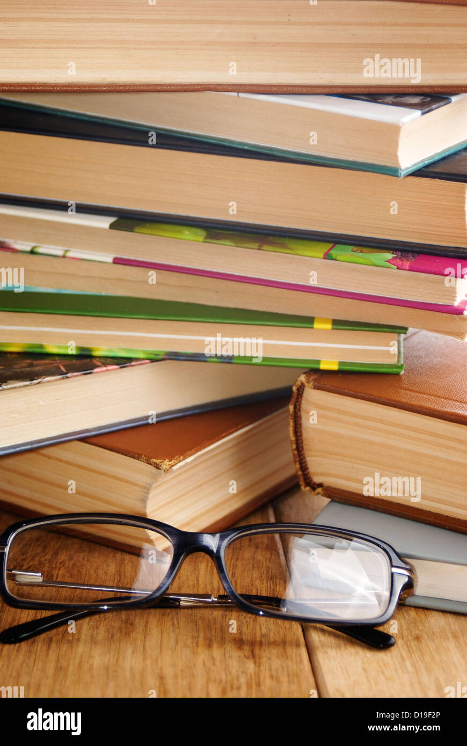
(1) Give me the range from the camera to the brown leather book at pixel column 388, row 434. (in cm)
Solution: Its depth is about 38.0 cm.
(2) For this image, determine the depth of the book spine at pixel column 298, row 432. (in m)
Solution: That's 0.402 m.
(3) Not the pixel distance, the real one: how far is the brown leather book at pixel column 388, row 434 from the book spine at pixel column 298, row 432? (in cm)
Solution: I'd say 3.9 cm.
